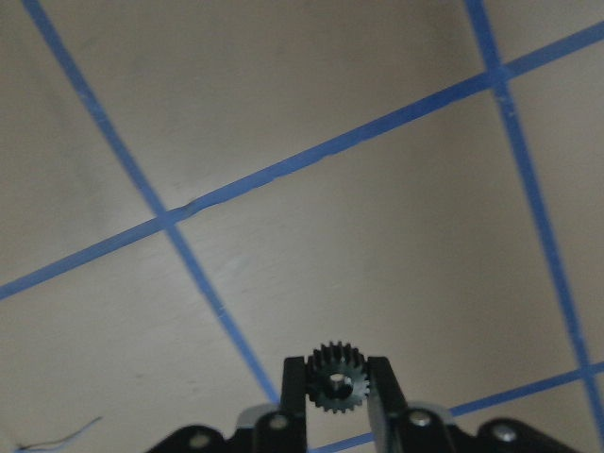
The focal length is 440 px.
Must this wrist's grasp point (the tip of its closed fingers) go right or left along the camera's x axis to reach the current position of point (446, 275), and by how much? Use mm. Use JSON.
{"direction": "right", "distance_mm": 91}

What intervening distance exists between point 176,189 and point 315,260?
0.361 feet

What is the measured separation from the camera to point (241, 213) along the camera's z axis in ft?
1.01

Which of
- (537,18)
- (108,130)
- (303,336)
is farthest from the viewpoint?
(303,336)

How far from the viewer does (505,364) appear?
13.46 inches

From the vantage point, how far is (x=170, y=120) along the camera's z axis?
0.29m

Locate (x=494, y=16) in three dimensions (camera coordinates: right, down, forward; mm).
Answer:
(112, -123, 256)

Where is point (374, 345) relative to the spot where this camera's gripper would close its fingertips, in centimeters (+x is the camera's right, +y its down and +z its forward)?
(4.3, 3.5, 18.1)

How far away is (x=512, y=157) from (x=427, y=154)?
0.181 feet

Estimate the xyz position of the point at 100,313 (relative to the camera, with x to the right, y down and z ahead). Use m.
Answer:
(-0.159, 0.068, 0.343)

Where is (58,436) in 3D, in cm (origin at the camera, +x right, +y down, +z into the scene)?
(-22.0, 18.9, 39.2)

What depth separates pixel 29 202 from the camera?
1.022 ft

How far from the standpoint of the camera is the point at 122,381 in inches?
14.39

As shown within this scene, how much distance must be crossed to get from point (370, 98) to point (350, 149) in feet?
0.11

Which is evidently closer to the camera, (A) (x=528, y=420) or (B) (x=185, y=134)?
(B) (x=185, y=134)

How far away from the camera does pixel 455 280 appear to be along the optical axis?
1.043ft

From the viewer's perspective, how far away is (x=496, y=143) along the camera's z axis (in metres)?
0.28

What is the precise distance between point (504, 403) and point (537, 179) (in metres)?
0.19

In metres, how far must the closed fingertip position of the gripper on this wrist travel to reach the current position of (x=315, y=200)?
0.16

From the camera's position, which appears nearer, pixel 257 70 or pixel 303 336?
pixel 257 70

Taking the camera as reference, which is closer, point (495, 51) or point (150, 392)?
point (495, 51)

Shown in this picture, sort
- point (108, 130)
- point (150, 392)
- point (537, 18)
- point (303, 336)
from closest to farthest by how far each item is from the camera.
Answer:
point (537, 18), point (108, 130), point (303, 336), point (150, 392)

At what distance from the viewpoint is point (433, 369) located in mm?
347

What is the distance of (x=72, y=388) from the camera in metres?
0.37

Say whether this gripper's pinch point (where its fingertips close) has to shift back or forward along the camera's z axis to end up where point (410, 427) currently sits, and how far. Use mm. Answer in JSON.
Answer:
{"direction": "back", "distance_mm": 52}

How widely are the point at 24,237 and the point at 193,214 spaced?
0.13m

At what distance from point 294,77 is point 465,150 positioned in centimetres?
11.9
